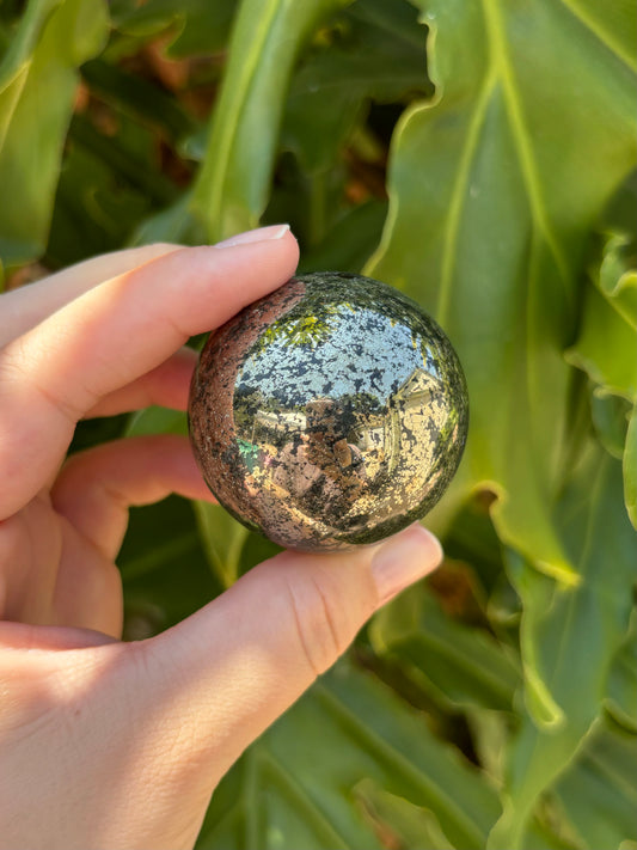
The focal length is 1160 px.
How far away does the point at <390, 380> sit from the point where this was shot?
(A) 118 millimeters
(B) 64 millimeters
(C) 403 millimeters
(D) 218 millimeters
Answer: D
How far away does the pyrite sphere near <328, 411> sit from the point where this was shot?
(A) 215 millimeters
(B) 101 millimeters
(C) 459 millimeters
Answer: A
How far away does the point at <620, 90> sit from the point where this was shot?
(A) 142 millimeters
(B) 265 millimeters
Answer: B
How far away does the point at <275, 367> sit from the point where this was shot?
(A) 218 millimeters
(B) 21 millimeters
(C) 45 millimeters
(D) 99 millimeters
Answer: A
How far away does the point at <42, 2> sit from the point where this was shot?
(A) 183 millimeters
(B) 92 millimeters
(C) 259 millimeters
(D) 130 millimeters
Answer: C
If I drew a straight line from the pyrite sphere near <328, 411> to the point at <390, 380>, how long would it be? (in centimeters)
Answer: 1.3 centimeters
